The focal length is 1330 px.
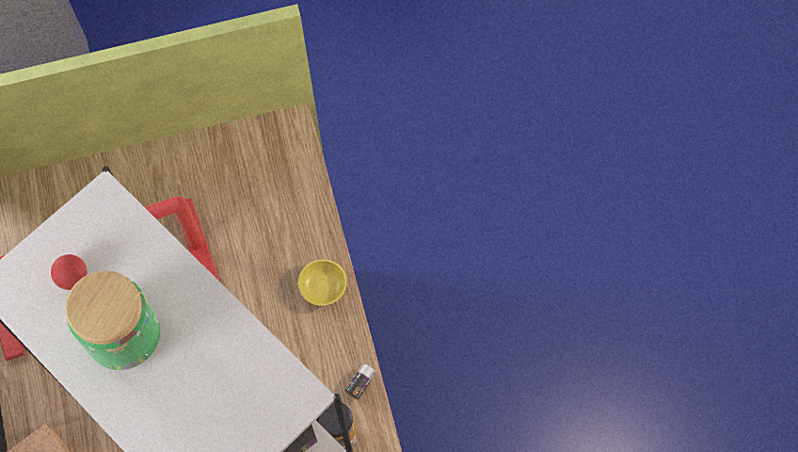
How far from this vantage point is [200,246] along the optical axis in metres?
2.140

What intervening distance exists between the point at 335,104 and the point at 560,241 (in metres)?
0.642

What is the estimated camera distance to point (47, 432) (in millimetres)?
1965

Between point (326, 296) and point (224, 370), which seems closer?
point (224, 370)

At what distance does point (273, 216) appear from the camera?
7.144 feet

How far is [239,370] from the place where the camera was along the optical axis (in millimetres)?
1459

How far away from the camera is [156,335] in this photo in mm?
1454

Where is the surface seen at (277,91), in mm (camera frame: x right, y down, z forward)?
(-201, -221, 2191)

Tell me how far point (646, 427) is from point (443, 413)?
449mm

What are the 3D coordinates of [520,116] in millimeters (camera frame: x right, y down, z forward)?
(295, -265, 3220)

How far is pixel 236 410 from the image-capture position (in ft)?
4.734

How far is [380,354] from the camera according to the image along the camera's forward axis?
3.005m

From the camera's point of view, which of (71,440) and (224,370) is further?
(71,440)

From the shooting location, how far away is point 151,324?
1.427 meters

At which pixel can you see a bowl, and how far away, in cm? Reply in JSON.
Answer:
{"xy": [322, 282], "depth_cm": 213.0}

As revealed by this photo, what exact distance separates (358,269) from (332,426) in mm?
1185

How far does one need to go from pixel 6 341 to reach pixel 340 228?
0.556 metres

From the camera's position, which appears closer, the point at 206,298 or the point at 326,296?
the point at 206,298

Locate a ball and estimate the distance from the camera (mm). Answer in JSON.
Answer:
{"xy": [68, 271], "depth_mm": 1464}
